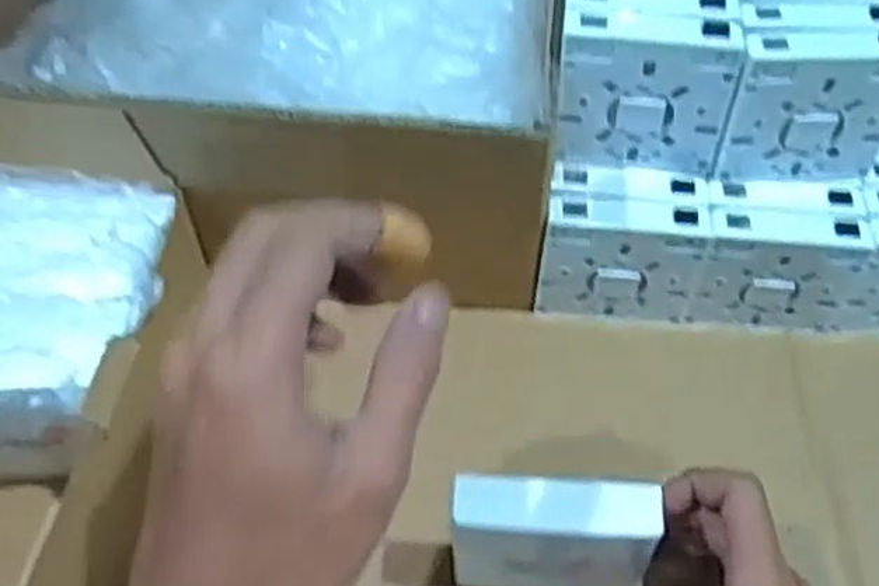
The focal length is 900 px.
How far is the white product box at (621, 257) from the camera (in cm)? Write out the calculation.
Opposite edges: (543, 252), (700, 277)
True span ~ 8.8 cm
Span in pixels = sqrt((700 - 543)**2 + (277 - 252)**2) = 159 px
Distance from the camera = focal length * true span / span in pixels = 900 * 8.8 / 159 = 49.8 cm
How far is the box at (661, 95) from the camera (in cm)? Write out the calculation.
Opposite edges: (557, 84), (731, 107)
True span ~ 8.9 cm
Span in pixels = sqrt((731 - 557)**2 + (107 - 84)**2) = 176 px
Distance from the camera = focal length * true span / span in pixels = 900 * 8.9 / 176 = 45.5 cm
